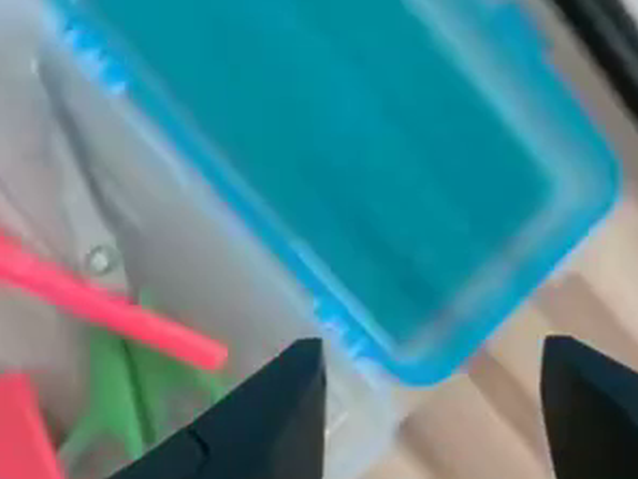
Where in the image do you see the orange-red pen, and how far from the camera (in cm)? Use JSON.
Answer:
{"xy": [31, 271], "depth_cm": 25.8}

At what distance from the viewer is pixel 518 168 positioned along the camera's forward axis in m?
0.31

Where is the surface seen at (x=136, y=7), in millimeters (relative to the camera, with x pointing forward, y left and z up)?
(279, 71, 91)

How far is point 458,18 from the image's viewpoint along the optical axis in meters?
0.29

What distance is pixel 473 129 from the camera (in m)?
0.30

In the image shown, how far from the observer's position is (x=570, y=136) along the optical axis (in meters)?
0.29

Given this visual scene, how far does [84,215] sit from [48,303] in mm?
36

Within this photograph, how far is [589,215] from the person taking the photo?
295 mm

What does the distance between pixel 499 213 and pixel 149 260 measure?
0.491ft

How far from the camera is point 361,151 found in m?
0.30

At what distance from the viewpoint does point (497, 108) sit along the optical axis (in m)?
0.30

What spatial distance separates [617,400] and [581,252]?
254mm

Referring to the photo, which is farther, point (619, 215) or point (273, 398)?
point (619, 215)

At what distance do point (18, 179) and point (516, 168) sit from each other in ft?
0.67

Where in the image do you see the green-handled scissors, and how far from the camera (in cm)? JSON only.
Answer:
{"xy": [114, 385], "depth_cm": 26.4}

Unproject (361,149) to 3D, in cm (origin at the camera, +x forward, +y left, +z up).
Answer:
(29.6, -1.9, 3.8)

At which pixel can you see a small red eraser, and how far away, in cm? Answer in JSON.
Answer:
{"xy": [11, 437], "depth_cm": 26.0}

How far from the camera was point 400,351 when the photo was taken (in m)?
0.29

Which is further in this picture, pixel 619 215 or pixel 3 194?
pixel 619 215
